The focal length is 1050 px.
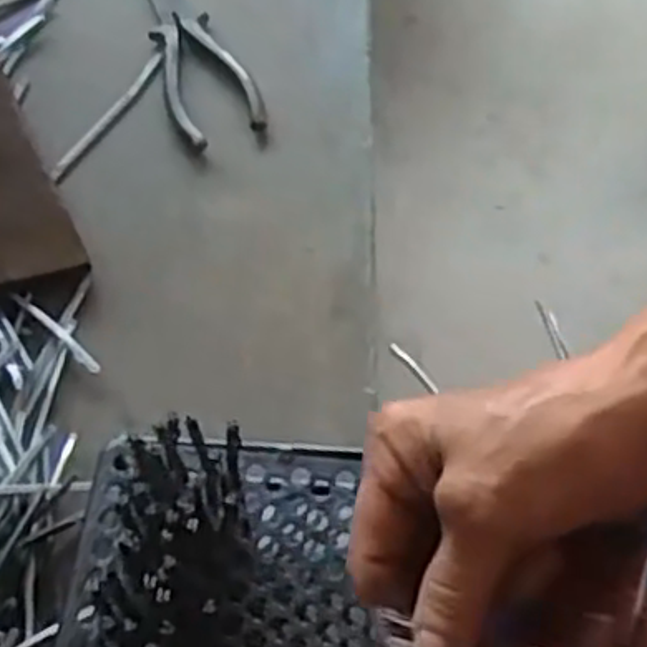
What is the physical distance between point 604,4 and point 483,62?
183 millimetres

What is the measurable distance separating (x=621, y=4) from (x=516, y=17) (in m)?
0.135

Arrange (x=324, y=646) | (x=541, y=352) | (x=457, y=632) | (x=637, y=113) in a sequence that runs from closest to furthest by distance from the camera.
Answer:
(x=457, y=632), (x=324, y=646), (x=541, y=352), (x=637, y=113)

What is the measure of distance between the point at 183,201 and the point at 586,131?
0.767 metres

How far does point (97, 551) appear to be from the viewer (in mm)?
406

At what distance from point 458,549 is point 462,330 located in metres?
0.795

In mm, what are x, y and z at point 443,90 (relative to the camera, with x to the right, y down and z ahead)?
(144, -279, 1241)

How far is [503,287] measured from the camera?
1.137 m

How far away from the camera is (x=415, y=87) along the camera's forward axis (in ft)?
4.063

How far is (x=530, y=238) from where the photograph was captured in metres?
1.161

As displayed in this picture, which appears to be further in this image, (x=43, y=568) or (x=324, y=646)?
(x=43, y=568)

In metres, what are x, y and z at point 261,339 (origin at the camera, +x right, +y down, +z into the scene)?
(-0.031, 0.008, 0.523)

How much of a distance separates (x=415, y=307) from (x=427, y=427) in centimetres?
77.8

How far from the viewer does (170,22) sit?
63.2cm

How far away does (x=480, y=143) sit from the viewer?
3.990ft

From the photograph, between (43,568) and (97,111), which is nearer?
(43,568)

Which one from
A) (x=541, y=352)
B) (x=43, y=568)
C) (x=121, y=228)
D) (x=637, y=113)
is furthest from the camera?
(x=637, y=113)

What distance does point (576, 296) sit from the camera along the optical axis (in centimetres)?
114.0

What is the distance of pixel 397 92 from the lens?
1235 mm

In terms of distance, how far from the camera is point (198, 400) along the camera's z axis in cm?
51.6

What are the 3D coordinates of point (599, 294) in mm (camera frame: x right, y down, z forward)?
(302, -32, 1137)

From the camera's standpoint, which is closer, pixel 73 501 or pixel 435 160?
pixel 73 501

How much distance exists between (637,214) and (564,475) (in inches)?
33.71
